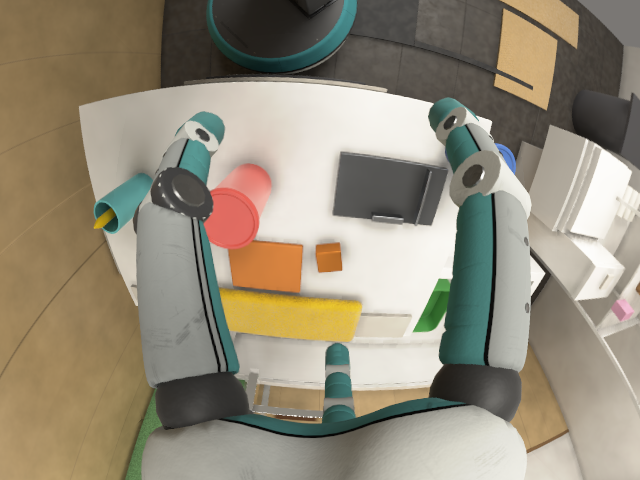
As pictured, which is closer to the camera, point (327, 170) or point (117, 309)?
point (327, 170)

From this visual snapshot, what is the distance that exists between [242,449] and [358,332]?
0.690 m

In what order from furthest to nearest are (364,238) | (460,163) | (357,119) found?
(364,238) → (357,119) → (460,163)

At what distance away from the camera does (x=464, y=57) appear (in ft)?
3.056

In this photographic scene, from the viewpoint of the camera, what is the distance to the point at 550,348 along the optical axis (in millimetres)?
1542

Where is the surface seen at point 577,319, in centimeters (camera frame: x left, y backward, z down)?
(-204.5, -131.5, 63.1)

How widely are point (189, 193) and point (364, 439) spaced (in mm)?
64

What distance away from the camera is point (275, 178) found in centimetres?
45.9

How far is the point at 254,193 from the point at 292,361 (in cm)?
135.1

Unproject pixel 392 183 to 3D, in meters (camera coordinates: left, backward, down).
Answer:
(-0.128, -0.447, -0.100)

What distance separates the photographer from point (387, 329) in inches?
26.27

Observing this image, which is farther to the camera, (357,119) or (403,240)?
(403,240)

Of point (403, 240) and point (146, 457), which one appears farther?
point (403, 240)

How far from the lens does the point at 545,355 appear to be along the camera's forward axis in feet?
5.179

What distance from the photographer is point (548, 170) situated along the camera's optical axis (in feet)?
2.912

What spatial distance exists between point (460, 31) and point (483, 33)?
14.0cm

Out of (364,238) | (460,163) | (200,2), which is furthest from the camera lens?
(200,2)

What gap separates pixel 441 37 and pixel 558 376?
2.581 meters

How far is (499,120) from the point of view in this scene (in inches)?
43.34

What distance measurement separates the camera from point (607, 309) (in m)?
1.031

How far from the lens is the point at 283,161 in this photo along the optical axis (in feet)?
1.450

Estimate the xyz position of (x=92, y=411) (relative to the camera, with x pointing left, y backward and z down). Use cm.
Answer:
(94.7, -63.7, 71.4)

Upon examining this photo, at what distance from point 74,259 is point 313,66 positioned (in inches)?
47.90
